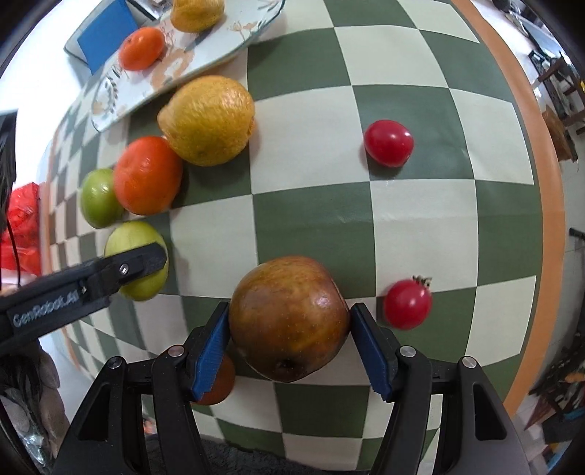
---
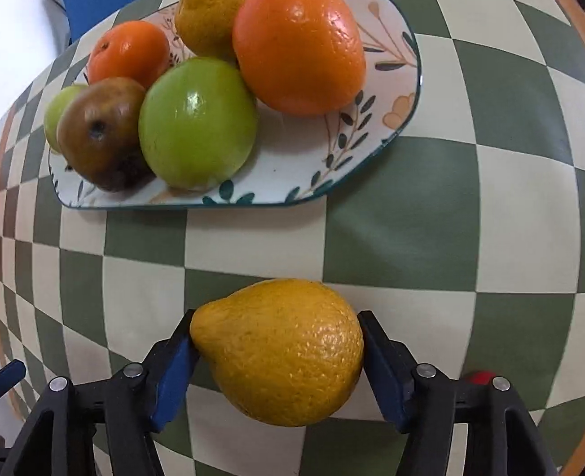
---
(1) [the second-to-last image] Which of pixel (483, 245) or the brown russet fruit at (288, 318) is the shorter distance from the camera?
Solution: the brown russet fruit at (288, 318)
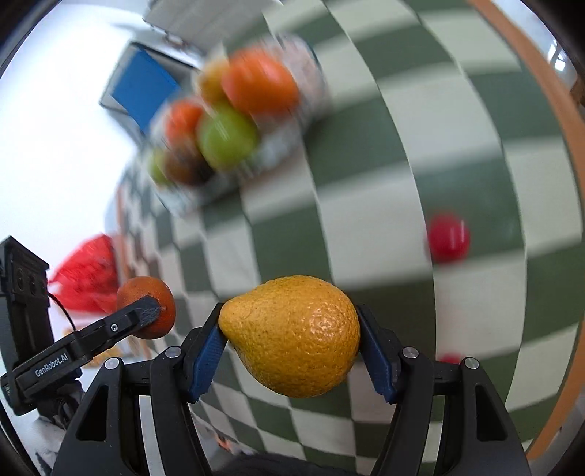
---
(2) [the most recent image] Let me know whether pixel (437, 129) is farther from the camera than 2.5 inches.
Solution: yes
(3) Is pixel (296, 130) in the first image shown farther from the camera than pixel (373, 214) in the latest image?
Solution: no
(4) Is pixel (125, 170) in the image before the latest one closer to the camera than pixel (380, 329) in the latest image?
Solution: no
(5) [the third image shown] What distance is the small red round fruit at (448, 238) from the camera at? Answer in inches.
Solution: approximately 5.3 inches
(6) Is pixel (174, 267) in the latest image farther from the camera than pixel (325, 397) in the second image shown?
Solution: yes
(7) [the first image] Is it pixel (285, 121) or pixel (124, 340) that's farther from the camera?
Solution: pixel (124, 340)
